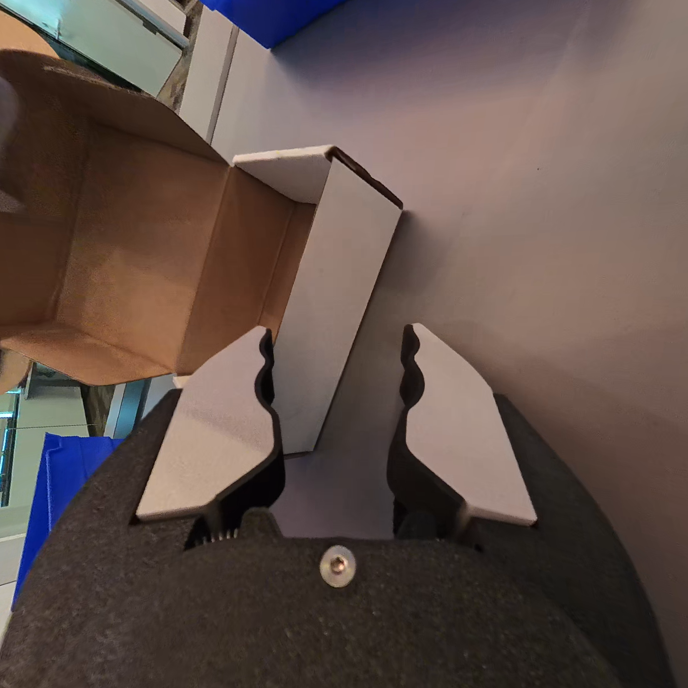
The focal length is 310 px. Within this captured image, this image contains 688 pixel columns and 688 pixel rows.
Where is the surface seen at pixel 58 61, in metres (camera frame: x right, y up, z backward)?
(-0.142, 0.140, -0.156)

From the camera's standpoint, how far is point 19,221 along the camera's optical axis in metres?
0.191

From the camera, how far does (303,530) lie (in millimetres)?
190

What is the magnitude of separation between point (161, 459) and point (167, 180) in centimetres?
20.3

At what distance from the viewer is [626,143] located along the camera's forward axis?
0.354 feet

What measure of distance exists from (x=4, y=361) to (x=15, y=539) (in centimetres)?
318.1

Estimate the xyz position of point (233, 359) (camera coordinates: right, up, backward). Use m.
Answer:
(-0.037, -0.005, -0.102)

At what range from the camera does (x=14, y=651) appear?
0.042 meters

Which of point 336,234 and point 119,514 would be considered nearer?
point 119,514

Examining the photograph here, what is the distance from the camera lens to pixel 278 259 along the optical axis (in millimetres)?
237

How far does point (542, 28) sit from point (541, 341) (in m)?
0.132

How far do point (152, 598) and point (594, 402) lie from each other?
0.423 ft

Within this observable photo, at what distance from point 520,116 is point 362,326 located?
0.117 metres

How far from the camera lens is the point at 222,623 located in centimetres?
4.2

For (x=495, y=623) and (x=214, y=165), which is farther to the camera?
(x=214, y=165)

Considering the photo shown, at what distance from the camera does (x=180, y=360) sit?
0.219 meters

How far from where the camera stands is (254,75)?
315 mm

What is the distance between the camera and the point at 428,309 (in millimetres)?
152

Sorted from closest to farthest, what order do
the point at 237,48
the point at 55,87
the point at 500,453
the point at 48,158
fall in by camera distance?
the point at 500,453
the point at 55,87
the point at 48,158
the point at 237,48

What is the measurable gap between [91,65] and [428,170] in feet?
17.641

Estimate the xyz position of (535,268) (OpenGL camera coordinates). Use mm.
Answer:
(75, 30, -122)

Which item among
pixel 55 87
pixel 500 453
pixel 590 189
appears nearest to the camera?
pixel 500 453

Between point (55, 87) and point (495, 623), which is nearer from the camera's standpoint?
point (495, 623)
